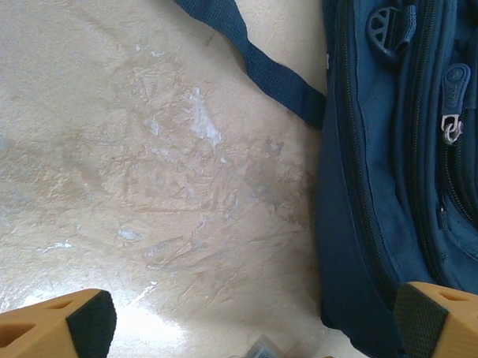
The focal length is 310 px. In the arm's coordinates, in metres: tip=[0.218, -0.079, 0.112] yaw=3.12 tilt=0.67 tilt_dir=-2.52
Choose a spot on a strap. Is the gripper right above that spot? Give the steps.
Strap: pixel (281, 83)
Spot straight below the gripper: (159, 235)
Error right in the image ≈ 0.081 m
Error up in the image ≈ 0.097 m
Image right, in the arm's axes = (cos(yaw), sin(yaw)) = (cos(3.12), sin(3.12)) = (-1.000, 0.022)
Image up, in the arm's axes = (-sin(yaw), cos(yaw)) = (-0.022, -1.000)
Move = error right × image right + error up × image up = 0.081 × (-1.000, 0.022) + 0.097 × (-0.022, -1.000) = (-0.083, -0.095) m
New position = tip + move = (0.218, -0.079) + (-0.083, -0.095) = (0.135, -0.174) m
Distance to move = √((-0.083)² + (-0.095)²) = 0.126 m
Lined up (within 0.02 m)? 0.126 ≥ 0.02, so no
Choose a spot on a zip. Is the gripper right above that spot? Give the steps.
Zip: pixel (349, 114)
Spot straight below the gripper: (159, 235)
Error right in the image ≈ 0.099 m
Error up in the image ≈ 0.072 m
Image right, in the arm's axes = (cos(yaw), sin(yaw)) = (cos(3.12), sin(3.12)) = (-1.000, 0.022)
Image up, in the arm's axes = (-sin(yaw), cos(yaw)) = (-0.022, -1.000)
Move = error right × image right + error up × image up = 0.099 × (-1.000, 0.022) + 0.072 × (-0.022, -1.000) = (-0.101, -0.070) m
New position = tip + move = (0.218, -0.079) + (-0.101, -0.070) = (0.117, -0.149) m
Distance to move = √((-0.101)² + (-0.070)²) = 0.123 m
Lined up (within 0.02 m)? 0.123 ≥ 0.02, so no
